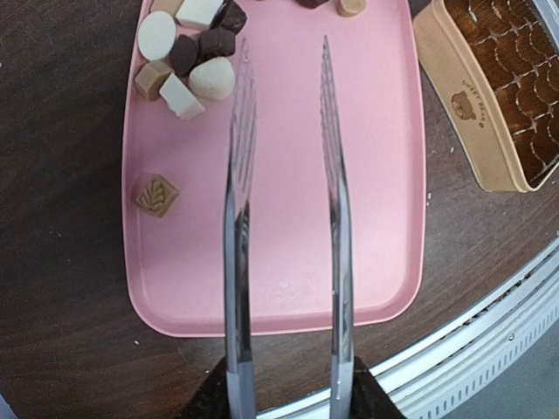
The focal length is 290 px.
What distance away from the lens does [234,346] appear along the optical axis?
0.227 ft

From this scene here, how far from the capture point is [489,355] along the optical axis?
258 millimetres

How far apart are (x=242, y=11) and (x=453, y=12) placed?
182mm

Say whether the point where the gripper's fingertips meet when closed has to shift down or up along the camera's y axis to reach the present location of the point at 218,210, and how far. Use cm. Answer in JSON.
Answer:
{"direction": "up", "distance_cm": 5.8}

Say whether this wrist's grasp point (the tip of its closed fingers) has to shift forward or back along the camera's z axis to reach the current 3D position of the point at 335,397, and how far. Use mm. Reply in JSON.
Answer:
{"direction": "back", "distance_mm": 24}

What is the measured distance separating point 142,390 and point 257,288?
0.137 m

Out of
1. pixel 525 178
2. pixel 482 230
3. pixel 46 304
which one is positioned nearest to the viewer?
pixel 46 304

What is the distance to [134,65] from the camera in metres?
0.167

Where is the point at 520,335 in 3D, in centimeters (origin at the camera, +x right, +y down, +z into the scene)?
(29.1, 14.7, 26.7)

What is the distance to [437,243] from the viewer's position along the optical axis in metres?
0.234

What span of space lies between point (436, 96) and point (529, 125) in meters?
0.092

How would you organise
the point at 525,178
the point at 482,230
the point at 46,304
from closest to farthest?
the point at 46,304 < the point at 525,178 < the point at 482,230

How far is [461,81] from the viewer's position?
19.2cm

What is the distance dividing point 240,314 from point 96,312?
0.184m

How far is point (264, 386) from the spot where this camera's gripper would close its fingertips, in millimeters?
150

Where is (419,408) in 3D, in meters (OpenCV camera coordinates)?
(0.141, 0.202, 0.244)

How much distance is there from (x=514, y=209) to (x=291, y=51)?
0.273 meters

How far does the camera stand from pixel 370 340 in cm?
22.9

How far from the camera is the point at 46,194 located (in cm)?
17.3

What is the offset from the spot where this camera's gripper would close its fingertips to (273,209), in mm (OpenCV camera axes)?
(-10, -59, 111)

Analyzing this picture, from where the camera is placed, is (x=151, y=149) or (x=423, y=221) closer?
(x=151, y=149)

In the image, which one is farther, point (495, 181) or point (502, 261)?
point (502, 261)

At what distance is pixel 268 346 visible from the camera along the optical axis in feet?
0.697

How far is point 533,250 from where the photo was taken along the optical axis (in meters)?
0.264

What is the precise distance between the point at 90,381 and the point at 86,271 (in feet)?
0.336

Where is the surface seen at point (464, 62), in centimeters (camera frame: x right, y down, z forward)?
(13.7, -12.0, 17.7)

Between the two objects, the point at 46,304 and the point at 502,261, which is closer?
the point at 46,304
